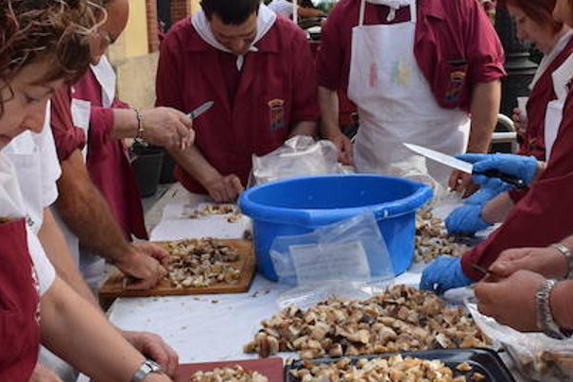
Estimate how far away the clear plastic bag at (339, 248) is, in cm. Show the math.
Edges: (275, 275), (385, 244)
Physical size ≈ 33.9 cm
Size in pixels = √((385 − 275)² + (275 − 244)²) = 114 px
Focal length ≈ 970 px
Distance = focal length × physical size / size in pixels = 970 × 33.9 / 114 = 288.4 cm
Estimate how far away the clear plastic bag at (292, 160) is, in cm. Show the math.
Edges: (251, 166), (338, 152)
Physical size ≈ 36.5 cm
Size in pixels = √((338 − 251)² + (166 − 152)²) = 88 px
Distance = focal length × physical size / size in pixels = 970 × 36.5 / 88 = 402.3 cm
